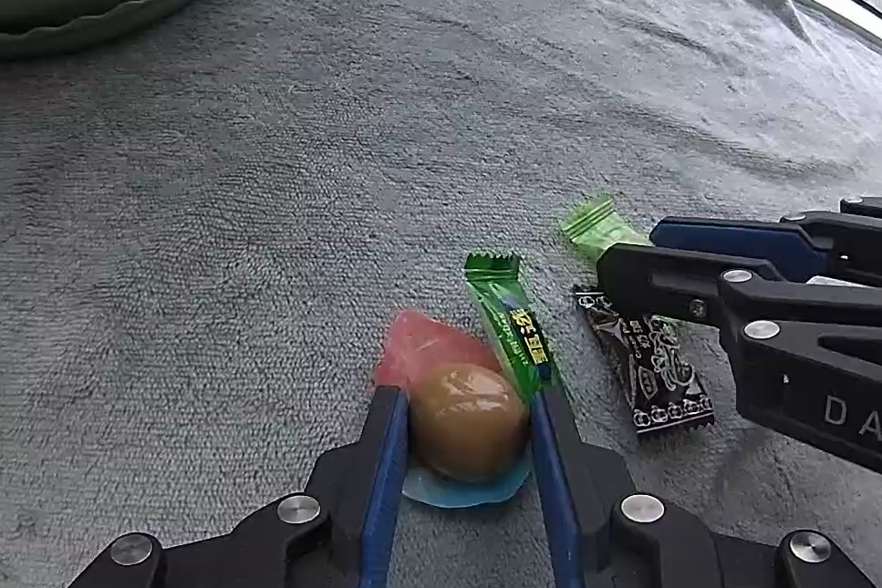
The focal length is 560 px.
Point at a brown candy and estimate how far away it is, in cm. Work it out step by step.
Position in the image: (468, 416)
Opposite edges: (468, 364), (468, 481)
Size in pixels = 481 - 364 = 117 px
Actual size ≈ 2.6 cm
Depth = focal length * actual size / size in pixels = 560 * 2.6 / 117 = 12.4 cm
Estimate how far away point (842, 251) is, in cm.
13.7
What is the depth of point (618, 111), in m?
0.216
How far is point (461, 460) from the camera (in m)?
0.115
